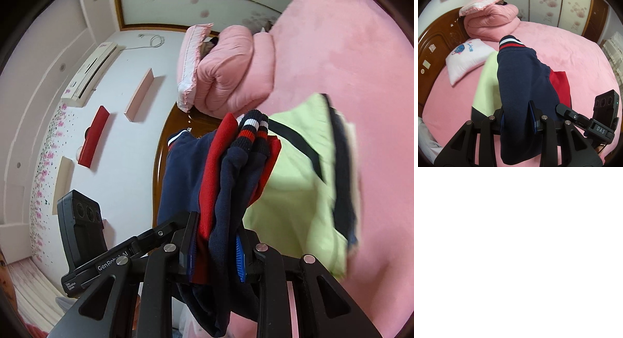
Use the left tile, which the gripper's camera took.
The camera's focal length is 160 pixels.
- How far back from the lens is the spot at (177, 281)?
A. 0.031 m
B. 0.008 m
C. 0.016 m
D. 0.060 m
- D
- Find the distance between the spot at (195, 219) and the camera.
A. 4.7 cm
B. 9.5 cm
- B
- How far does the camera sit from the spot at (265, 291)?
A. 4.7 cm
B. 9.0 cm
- A
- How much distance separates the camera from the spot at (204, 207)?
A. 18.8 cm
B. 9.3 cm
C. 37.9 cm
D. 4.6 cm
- B
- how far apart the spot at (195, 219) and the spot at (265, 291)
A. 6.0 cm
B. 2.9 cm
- A
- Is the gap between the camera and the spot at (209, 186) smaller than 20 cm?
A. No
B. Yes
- B
